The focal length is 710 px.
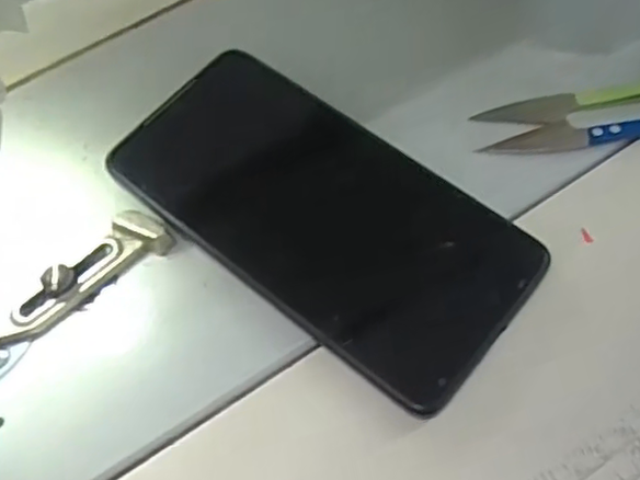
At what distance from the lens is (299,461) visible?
238 mm

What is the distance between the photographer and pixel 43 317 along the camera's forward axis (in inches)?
10.53

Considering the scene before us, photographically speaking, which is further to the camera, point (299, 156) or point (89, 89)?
point (89, 89)

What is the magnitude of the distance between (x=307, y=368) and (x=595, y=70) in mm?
170

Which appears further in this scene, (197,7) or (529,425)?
(197,7)

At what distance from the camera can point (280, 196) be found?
10.61 inches

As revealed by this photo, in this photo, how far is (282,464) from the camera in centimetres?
23.8

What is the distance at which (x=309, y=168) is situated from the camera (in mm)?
272

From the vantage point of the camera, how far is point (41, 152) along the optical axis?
12.13 inches

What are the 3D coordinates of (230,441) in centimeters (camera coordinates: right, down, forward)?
(-3.0, 6.8, 24.3)

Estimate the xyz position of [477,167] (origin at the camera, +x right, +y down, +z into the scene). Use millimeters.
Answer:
(63, -29, 282)

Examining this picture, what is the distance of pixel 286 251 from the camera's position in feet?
0.858

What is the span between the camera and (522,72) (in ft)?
0.979

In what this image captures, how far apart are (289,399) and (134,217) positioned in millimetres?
93

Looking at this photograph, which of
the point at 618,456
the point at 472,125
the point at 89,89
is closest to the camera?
the point at 618,456

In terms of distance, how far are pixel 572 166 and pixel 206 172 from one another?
0.469ft

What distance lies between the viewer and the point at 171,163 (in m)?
0.282

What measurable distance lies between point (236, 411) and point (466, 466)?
80 mm

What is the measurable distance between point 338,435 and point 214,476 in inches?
1.69

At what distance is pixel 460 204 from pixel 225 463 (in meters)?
0.122

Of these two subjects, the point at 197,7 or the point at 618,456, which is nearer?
the point at 618,456

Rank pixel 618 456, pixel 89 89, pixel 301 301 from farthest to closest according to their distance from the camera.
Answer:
pixel 89 89, pixel 301 301, pixel 618 456

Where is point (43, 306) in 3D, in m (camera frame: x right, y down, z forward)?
(-0.101, 0.024, 0.267)
